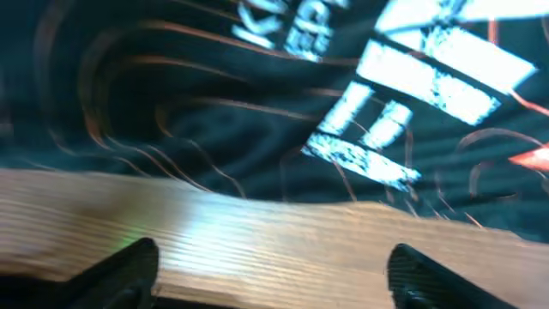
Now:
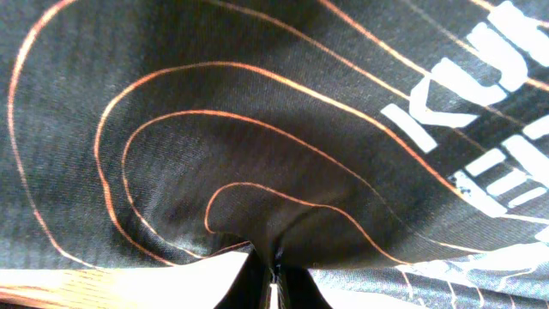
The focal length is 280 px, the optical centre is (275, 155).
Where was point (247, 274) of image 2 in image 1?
on the gripper
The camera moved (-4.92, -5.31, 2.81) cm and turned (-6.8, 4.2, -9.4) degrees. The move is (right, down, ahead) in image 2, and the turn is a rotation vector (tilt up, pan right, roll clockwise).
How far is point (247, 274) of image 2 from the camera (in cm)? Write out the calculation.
Same point in image 1: it moves with the camera, so can't triangulate
Estimated depth ≈ 6.8 cm
